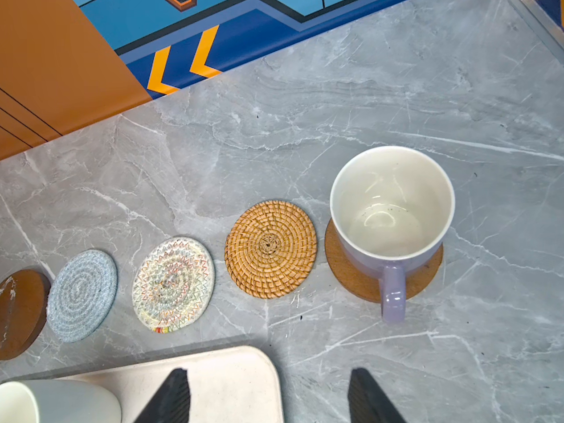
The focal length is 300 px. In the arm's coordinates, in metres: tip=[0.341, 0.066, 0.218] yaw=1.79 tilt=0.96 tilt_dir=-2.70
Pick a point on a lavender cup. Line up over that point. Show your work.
Lavender cup: at (392, 213)
Where the gripper would land: (339, 375)
Gap right in the image ≈ 0.068 m
Gap up in the image ≈ 0.129 m
Image right, in the arm's axes = (cos(yaw), sin(yaw)) = (cos(1.79), sin(1.79)) = (-0.217, 0.976)
Image up, in the arm's axes = (-sin(yaw), cos(yaw)) = (-0.976, -0.217)
Move = gap right × image right + gap up × image up = 0.068 × (-0.217, 0.976) + 0.129 × (-0.976, -0.217) = (-0.141, 0.038) m
Goal = tip + move = (0.341, 0.066) + (-0.141, 0.038) = (0.200, 0.104) m
Length of the move = √((-0.141)² + 0.038²) = 0.146 m
Lined up already (within 0.02 m)? 0.146 ≥ 0.02, so no
